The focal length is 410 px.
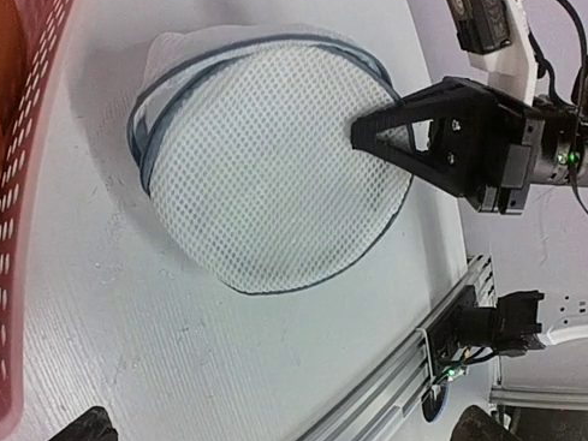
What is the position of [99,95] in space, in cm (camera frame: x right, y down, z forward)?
(-13.0, -8.4, 24.6)

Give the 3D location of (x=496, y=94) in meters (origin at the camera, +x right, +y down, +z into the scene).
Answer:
(0.121, -0.076, 0.218)

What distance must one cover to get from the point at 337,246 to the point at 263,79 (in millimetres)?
116

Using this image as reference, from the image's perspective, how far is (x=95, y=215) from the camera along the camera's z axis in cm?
23.9

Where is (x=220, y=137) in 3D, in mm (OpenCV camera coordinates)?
(-38, -43, 210)

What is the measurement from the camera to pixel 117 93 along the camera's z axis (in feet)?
0.839

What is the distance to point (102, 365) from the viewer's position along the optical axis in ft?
0.753

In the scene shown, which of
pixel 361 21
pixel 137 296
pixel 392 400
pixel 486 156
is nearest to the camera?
pixel 486 156

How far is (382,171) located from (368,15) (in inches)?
15.19

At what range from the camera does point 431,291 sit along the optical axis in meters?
0.574

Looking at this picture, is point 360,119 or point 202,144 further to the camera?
point 360,119

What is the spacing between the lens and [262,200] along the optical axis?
23.3 cm

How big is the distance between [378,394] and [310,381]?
0.112 meters

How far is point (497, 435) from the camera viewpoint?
7.4 cm

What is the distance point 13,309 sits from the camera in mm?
130

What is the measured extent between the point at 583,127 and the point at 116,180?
317 mm

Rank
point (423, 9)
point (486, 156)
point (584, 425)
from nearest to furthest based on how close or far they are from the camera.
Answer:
1. point (486, 156)
2. point (423, 9)
3. point (584, 425)

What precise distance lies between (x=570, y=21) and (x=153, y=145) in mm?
689

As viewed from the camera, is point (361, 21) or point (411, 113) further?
point (361, 21)

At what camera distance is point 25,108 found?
0.554ft

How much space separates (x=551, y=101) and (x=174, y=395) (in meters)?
0.336

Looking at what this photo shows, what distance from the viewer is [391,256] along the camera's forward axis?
1.629 ft
